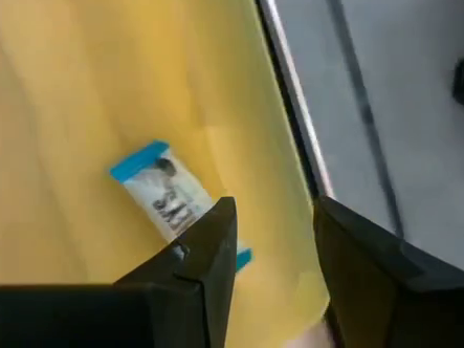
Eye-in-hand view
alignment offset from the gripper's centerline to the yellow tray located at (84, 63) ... Left 9.8 cm, up 3.9 cm.
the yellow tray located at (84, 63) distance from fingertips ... 13.8 cm.
